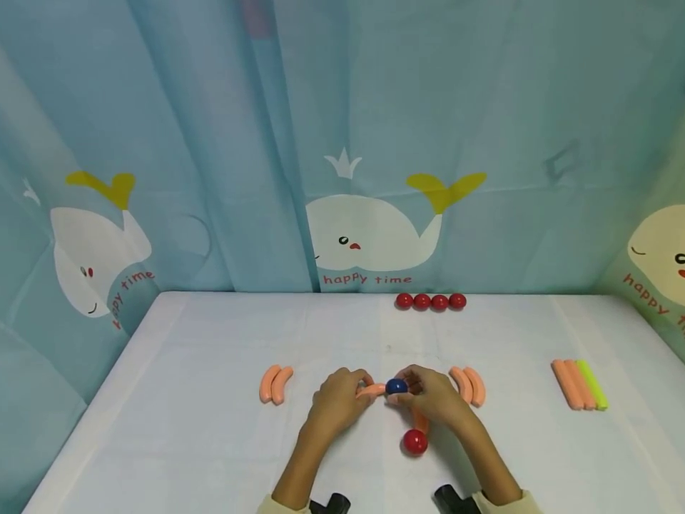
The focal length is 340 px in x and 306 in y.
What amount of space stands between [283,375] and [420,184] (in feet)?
1.353

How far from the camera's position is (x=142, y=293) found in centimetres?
73.3

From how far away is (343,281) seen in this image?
0.715 meters

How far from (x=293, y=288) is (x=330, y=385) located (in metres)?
0.292

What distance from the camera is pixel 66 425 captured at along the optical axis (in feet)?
1.608

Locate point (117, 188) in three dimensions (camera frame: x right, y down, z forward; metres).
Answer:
(-0.376, -0.127, 0.556)

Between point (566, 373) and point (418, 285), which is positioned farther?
point (418, 285)

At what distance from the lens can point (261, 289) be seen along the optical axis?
2.459 ft

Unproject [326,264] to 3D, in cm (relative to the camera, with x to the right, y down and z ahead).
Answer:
(-3.1, 1.7, 66.9)

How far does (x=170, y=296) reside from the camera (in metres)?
0.751

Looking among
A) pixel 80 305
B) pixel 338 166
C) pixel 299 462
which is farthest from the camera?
pixel 80 305

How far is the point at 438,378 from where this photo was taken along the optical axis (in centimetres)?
49.7

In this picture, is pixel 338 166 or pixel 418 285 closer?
pixel 338 166

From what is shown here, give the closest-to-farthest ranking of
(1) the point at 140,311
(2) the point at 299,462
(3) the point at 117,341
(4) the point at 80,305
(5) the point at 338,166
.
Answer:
(2) the point at 299,462, (5) the point at 338,166, (4) the point at 80,305, (3) the point at 117,341, (1) the point at 140,311

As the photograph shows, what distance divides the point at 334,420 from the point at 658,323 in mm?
660

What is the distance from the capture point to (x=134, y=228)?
0.633 m

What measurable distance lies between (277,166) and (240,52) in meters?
0.167

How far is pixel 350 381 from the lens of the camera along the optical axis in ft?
1.625

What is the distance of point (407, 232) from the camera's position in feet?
1.938

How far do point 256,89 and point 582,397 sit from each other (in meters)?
0.696

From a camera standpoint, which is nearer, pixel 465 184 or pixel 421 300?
pixel 465 184

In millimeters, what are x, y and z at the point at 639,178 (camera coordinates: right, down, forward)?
(465, -137, 545)

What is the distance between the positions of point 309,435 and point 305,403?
4.95 inches
